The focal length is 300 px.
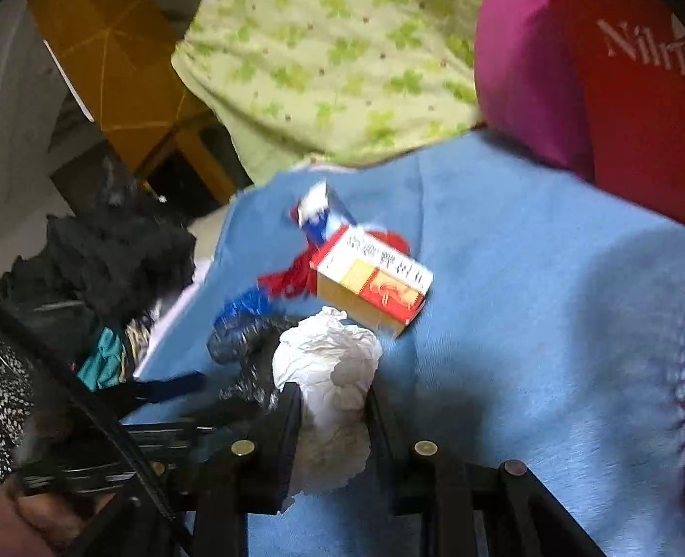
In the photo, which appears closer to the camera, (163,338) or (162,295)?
(163,338)

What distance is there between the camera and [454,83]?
657 mm

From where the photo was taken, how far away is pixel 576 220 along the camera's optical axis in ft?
0.738

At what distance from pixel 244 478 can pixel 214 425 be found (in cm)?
11.0

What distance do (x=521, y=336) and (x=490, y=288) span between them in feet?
0.182

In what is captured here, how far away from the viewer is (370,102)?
780mm

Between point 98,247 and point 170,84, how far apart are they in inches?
28.95

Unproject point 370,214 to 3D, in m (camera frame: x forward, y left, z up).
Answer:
(0.447, -0.042, 0.096)

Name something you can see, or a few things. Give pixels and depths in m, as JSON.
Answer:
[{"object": "orange-red box", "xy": [373, 283], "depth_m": 0.209}, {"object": "crumpled white paper wad", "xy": [329, 372], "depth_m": 0.115}]

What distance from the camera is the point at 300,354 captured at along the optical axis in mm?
125

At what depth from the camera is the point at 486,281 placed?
0.756ft

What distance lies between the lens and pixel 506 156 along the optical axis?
39.6 centimetres

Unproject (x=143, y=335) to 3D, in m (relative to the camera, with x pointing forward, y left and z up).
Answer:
(0.603, 0.477, -0.126)

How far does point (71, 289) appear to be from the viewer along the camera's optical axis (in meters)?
0.597

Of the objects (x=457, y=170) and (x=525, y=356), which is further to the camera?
(x=457, y=170)

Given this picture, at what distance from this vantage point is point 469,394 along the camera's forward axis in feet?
0.541

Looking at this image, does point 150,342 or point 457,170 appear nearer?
point 457,170

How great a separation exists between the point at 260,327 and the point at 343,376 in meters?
0.119
